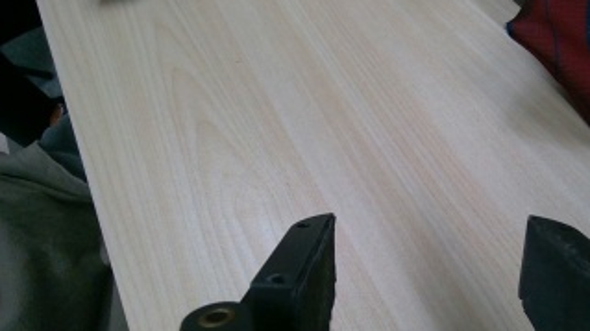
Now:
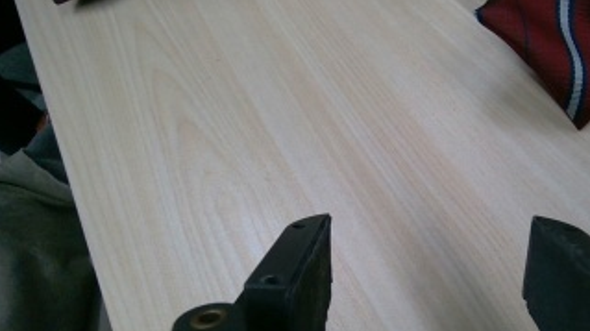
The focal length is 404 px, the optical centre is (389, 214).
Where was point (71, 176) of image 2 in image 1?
[89, 174]
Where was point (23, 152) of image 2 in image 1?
[37, 145]
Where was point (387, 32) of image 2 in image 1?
[411, 39]
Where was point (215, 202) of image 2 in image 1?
[234, 205]
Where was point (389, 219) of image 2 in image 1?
[409, 229]
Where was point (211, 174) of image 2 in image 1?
[230, 177]
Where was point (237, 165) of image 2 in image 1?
[257, 168]
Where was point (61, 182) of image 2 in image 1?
[76, 177]
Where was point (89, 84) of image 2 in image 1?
[108, 80]
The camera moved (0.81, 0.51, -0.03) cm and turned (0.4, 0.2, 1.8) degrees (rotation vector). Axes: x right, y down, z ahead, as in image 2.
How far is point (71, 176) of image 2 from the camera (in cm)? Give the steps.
In image 1: (89, 174)
Lens distortion: small
Corrected for the turn = (89, 174) rotated by (-0.4, -0.2, -1.8) degrees = (86, 186)
Shift in x = 86 - 71 = 15 px
Pixels from centre = 86 - 389 = -303 px
Depth = (focal length * move right - pixels from centre * move ahead) / shift = (404 * 0.81 - (-303) * (-0.03)) / 15 = (327.24 - 9.09) / 15 = 318.15 / 15 = 21.2 cm
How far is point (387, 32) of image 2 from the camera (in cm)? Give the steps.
In image 1: (411, 39)
Lens distortion: small
Corrected for the turn = (411, 39) rotated by (-0.4, -0.2, -1.8) degrees = (404, 42)
Shift in x = 404 - 387 = 17 px
Pixels from centre = 404 - 389 = 15 px
Depth = (focal length * move right - pixels from centre * move ahead) / shift = (404 * 0.81 - 15 * (-0.03)) / 17 = (327.24 - (-0.45)) / 17 = 327.69 / 17 = 19.3 cm
